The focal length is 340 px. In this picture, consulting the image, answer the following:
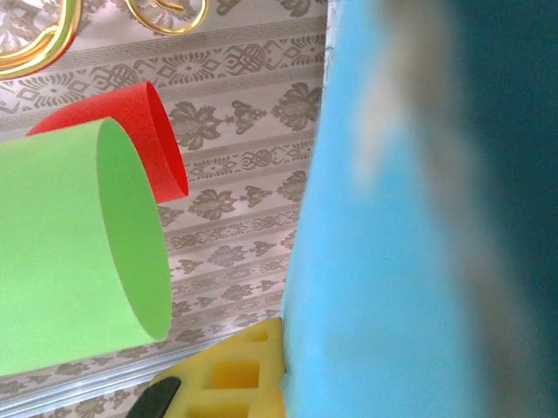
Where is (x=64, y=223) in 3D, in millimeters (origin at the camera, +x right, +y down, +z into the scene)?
(-58, 4, 91)

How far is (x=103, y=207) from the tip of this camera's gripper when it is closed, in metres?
0.062

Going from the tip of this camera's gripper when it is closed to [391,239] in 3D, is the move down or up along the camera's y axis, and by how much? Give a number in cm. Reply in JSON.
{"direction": "up", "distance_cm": 3.1}

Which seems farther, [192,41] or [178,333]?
[178,333]

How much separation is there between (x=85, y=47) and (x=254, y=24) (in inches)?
6.36

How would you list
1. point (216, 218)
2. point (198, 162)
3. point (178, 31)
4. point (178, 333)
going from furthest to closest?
point (178, 333), point (216, 218), point (198, 162), point (178, 31)

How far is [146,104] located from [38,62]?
2.28 inches

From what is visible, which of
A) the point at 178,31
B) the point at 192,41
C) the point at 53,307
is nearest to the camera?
the point at 53,307

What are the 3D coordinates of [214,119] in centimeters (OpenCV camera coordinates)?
(-8.1, -10.7, 40.7)

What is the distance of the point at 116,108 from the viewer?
0.203 meters

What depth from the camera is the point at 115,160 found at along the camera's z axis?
0.114 meters

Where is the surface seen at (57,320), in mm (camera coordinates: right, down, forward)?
(-64, 32, 96)

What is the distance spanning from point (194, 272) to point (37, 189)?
55.8 cm

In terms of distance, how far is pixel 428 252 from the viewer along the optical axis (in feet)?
0.162

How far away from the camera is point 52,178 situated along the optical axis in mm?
94

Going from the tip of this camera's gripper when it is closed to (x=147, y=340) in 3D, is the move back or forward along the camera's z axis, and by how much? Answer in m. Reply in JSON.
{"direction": "forward", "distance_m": 0.019}

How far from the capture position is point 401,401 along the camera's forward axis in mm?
48

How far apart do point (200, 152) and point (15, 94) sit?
193 mm

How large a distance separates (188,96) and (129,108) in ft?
0.611

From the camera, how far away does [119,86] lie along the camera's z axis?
349 mm

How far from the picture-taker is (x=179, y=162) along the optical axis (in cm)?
25.6

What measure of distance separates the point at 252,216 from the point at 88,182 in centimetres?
46.3

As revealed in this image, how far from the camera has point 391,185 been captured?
0.054 meters

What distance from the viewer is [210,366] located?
68mm

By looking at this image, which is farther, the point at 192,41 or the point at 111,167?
the point at 192,41

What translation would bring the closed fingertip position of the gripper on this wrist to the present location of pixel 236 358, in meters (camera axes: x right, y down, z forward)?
(-0.011, -0.004, -0.022)

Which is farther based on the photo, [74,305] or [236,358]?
[74,305]
